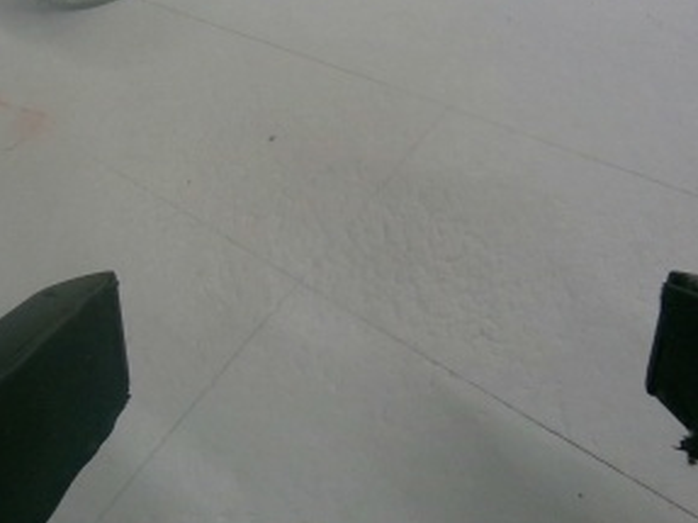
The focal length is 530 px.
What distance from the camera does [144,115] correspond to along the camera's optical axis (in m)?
0.223

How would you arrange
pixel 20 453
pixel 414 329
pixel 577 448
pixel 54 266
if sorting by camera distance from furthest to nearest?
1. pixel 54 266
2. pixel 414 329
3. pixel 577 448
4. pixel 20 453

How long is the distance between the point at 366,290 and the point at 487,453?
58 millimetres

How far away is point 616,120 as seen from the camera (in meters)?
0.193

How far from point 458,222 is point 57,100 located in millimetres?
189

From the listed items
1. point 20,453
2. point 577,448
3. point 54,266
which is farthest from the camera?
point 54,266

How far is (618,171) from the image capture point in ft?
0.589

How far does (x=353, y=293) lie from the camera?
165 millimetres

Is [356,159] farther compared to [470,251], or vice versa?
[356,159]

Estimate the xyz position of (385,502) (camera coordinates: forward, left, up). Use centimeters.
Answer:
(13.1, -0.9, -6.0)

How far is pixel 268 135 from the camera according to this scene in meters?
0.208

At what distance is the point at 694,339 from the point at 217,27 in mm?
244

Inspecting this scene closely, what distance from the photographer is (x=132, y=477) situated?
140 millimetres

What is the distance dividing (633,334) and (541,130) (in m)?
0.082

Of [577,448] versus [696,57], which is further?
[696,57]

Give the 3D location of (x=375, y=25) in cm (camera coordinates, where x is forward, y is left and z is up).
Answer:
(24.0, -1.2, 10.8)

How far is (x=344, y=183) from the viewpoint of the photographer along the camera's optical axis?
190mm

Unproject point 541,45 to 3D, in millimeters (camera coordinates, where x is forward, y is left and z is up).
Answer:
(220, -80, 90)

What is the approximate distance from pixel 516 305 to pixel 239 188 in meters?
0.105

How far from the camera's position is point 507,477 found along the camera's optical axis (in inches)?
5.18

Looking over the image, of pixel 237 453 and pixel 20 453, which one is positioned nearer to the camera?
pixel 20 453

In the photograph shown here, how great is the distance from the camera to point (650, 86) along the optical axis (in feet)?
0.655

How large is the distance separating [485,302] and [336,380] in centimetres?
5.0
